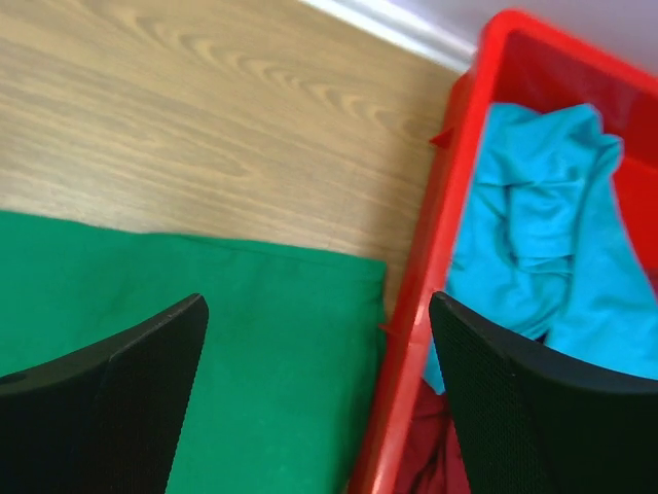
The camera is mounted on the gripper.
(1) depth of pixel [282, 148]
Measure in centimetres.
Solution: Roughly 29.3 centimetres.
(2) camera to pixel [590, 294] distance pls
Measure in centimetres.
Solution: Roughly 30.5 centimetres.
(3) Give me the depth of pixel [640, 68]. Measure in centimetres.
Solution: Roughly 29.8 centimetres.
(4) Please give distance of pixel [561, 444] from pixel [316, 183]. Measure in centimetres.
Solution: Roughly 25.2 centimetres.
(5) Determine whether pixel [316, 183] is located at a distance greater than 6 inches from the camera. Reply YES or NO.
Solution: YES.
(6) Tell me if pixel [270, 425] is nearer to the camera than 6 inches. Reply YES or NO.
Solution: NO.
